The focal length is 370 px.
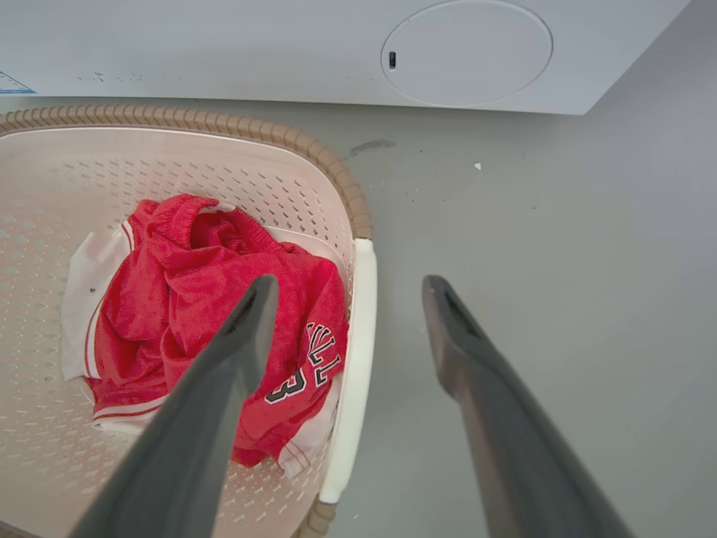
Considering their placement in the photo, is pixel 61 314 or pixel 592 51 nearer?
pixel 592 51

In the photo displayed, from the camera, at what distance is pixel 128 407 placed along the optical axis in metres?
0.30

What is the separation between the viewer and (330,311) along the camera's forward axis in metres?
0.28

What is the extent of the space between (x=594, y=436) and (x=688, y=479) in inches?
3.19

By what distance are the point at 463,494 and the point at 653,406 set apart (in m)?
0.17

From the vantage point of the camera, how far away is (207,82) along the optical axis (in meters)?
0.33

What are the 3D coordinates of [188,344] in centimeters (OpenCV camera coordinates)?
(-12.8, 5.7, 27.0)

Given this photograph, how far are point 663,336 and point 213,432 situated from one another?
0.36 meters

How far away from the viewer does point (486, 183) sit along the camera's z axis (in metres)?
0.34

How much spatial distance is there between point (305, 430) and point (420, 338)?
12.2cm

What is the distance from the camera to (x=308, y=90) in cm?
32.0

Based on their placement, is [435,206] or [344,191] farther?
[435,206]

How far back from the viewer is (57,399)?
0.30m

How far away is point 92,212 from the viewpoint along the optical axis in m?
0.32

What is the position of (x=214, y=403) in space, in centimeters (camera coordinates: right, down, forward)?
(-3.0, 2.8, 7.6)

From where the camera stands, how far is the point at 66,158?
262 mm

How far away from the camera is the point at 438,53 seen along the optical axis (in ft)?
0.84

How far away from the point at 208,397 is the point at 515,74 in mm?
290

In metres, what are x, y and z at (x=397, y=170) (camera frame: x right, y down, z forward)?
(0.036, -0.093, 0.349)

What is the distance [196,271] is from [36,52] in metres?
0.26

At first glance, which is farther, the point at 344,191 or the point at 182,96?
the point at 182,96
